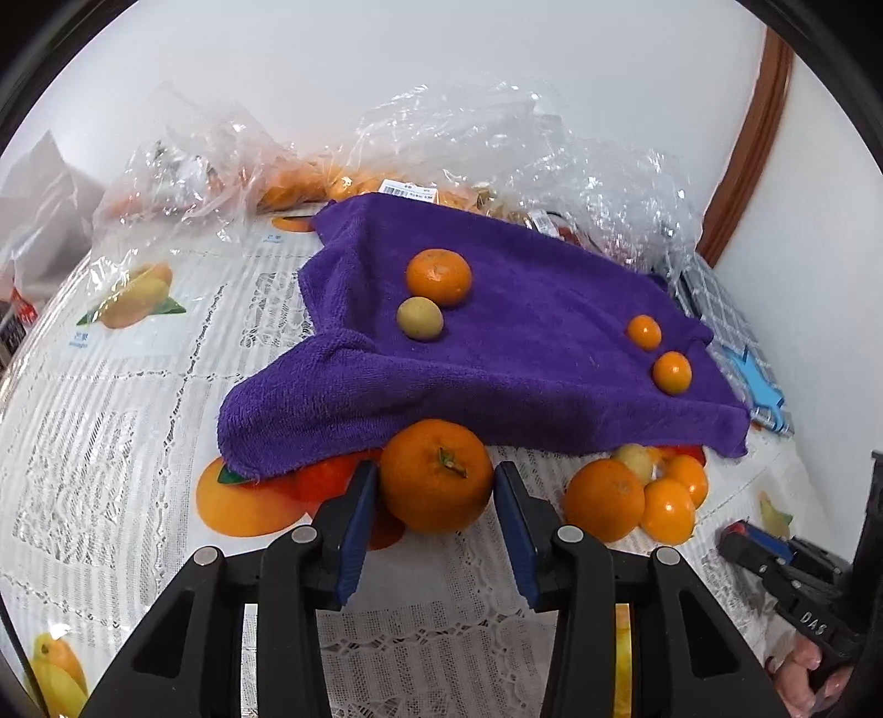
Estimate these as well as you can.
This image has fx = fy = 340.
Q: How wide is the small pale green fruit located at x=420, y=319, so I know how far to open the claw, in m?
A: 0.026 m
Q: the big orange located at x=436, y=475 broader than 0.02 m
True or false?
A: true
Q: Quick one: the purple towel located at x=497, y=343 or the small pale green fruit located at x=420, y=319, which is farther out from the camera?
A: the purple towel
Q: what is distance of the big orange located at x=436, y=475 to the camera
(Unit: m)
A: 0.102 m
